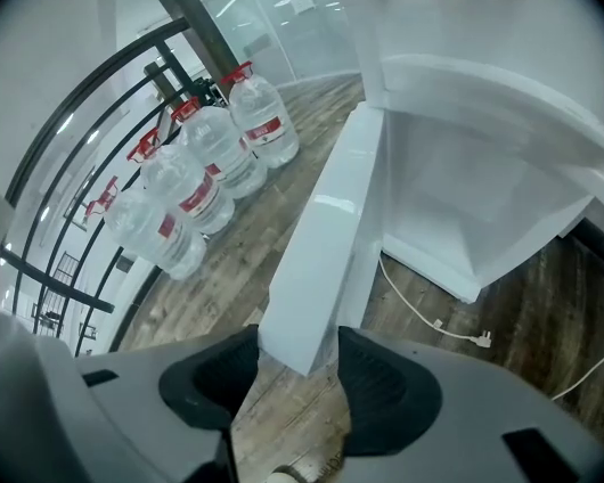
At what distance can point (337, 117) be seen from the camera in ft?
3.461

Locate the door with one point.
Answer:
[321,236]

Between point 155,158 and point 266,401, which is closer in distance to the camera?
point 266,401

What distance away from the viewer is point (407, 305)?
1.263 ft

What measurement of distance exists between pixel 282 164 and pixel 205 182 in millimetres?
433

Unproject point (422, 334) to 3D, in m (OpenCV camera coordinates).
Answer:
(0.295, 0.225, 0.339)

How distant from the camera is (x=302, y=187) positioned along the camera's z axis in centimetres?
76.2

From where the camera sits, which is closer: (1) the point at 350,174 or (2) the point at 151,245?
(1) the point at 350,174

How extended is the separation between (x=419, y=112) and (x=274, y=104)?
2.647 feet

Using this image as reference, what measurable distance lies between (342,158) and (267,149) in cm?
85.2

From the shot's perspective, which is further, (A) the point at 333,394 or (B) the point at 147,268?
(B) the point at 147,268

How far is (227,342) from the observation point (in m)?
0.073

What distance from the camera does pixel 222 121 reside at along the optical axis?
627 mm

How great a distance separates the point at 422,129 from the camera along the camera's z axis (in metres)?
0.146

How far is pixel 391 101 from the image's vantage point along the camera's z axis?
0.142 meters

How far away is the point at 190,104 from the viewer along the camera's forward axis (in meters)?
0.521

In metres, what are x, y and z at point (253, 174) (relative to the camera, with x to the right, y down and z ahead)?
(-0.252, -0.350, 0.845)

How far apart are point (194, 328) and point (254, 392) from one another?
0.372 metres
